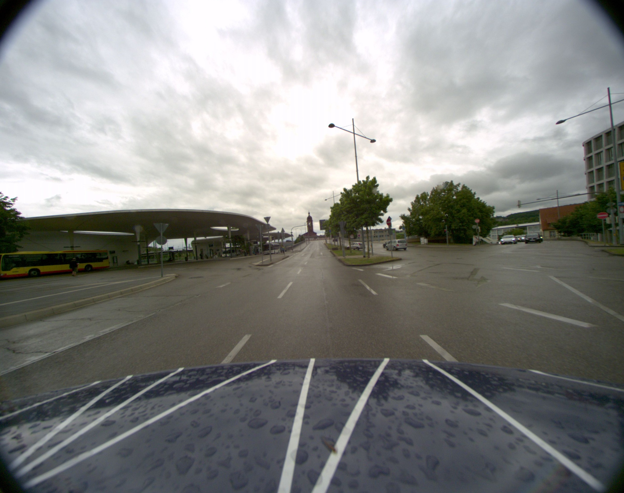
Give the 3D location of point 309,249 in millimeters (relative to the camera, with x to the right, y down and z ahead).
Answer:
(-765, 156, 49682)

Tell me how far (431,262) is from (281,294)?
38.5 ft

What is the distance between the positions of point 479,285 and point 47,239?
202 feet

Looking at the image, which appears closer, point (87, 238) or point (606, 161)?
point (87, 238)

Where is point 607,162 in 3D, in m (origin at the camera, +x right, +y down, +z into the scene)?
(65.39, -19.22, 48.76)

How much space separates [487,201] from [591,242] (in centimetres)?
3159

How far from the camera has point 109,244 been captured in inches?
1984

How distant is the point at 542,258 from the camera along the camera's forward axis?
46.0 feet

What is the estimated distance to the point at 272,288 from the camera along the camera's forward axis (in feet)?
30.6

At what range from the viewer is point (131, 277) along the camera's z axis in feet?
55.1

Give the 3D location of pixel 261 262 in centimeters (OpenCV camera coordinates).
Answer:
(-552, 150, 2348)

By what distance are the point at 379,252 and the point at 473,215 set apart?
76.2 feet

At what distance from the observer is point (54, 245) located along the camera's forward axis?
40.1m

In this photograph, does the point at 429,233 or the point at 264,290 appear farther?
the point at 429,233

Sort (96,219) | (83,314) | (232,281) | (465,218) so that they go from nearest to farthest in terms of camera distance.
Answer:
1. (83,314)
2. (232,281)
3. (96,219)
4. (465,218)

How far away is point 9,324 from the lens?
17.3 feet

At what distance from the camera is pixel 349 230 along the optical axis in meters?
30.2

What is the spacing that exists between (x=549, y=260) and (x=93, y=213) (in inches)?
1773

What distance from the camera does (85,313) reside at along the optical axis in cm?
661

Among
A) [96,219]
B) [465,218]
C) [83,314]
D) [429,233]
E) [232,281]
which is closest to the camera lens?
[83,314]

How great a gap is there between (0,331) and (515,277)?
15681 millimetres

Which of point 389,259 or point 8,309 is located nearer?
point 8,309

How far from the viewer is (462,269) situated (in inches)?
455
